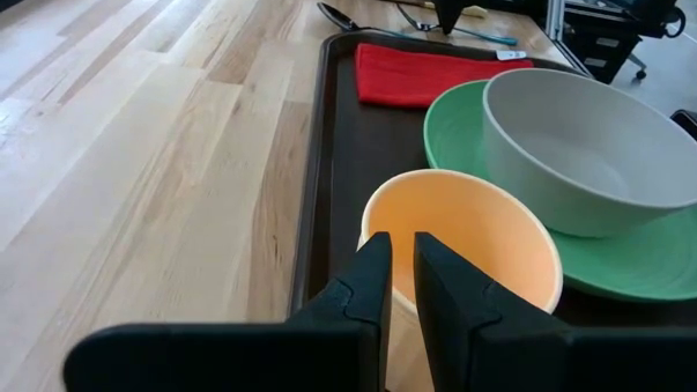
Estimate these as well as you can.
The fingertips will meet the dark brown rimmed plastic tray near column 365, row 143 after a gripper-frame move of 17 mm left, 25 mm down and 242 mm forward.
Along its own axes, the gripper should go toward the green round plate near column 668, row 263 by 207 mm right and 90 mm down.
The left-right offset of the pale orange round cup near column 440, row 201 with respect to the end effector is 25 mm right.
